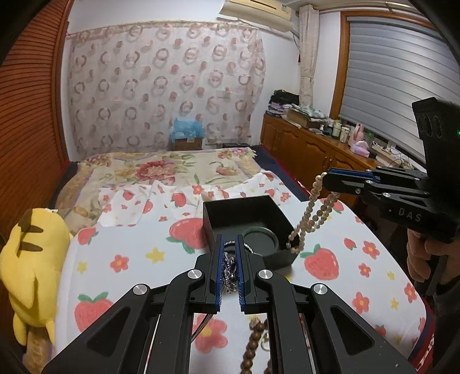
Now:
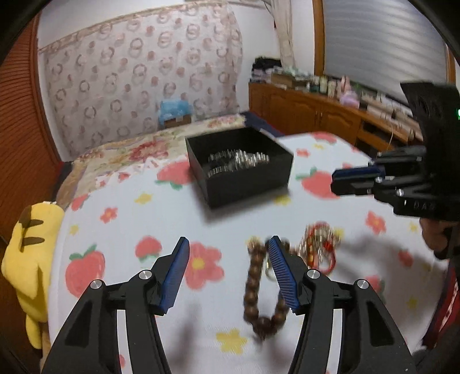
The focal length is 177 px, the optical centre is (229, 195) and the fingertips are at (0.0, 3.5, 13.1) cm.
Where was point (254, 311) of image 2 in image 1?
[249, 373]
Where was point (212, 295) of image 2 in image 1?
[216, 359]
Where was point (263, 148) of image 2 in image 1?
[272, 220]
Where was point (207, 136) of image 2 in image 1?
[222, 201]
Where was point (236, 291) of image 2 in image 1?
[235, 358]
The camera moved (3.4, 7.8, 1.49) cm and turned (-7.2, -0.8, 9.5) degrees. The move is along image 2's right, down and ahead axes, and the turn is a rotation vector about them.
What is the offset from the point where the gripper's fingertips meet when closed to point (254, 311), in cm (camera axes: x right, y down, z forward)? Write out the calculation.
In image 1: (249, 373)
Lens distortion: too large to triangulate
Depth ≈ 13.1 cm
Right of the camera ≈ 2.2 cm
Down from the camera ≈ 10.2 cm
Offset = (right, down, depth) - fingertips = (2.2, 10.2, 13.1) - (0.0, 3.5, 13.1) = (2.2, 6.7, 0.0) cm
Between the fingers? no
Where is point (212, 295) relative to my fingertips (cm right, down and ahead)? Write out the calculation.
In image 1: (216, 359)
Lens distortion: too large to triangulate
Depth ≈ 15.2 cm
Right of the camera ≈ -1.7 cm
Down from the camera ≈ 9.7 cm
Offset = (right, down, depth) - fingertips = (-1.7, 9.7, 15.2) - (0.0, 3.5, 13.1) = (-1.7, 6.2, 2.1) cm
Between the fingers? no
